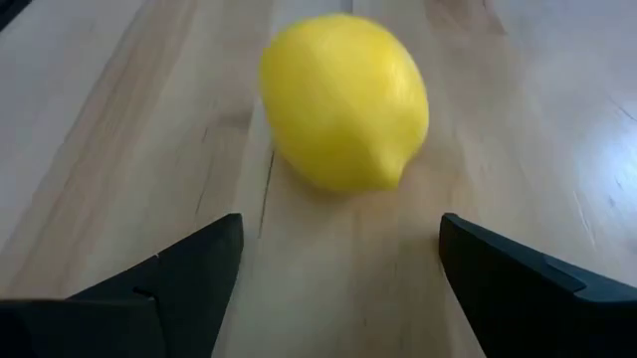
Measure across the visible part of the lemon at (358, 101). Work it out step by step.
Physical size ≈ 4.9 cm
Edge pixels: (268, 119), (424, 88)
Size in the image = √((424 - 268)² + (119 - 88)²) = 159 px
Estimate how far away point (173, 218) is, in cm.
11.5
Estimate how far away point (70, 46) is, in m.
0.17
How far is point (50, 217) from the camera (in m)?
0.11
